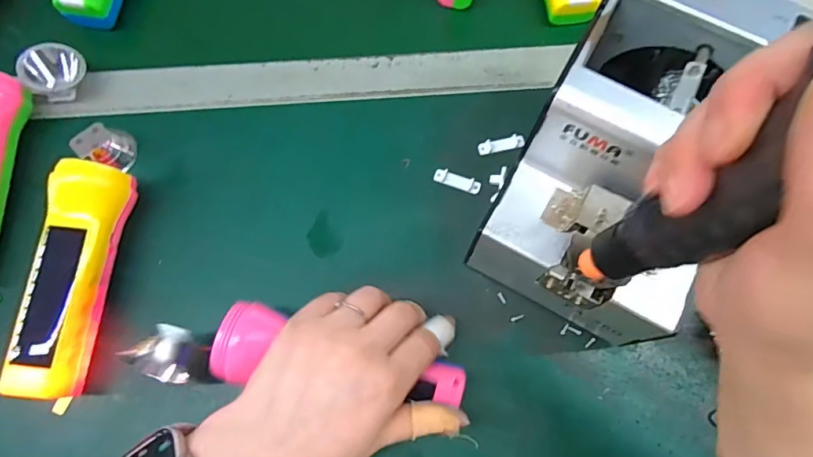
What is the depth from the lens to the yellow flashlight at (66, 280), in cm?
32.5
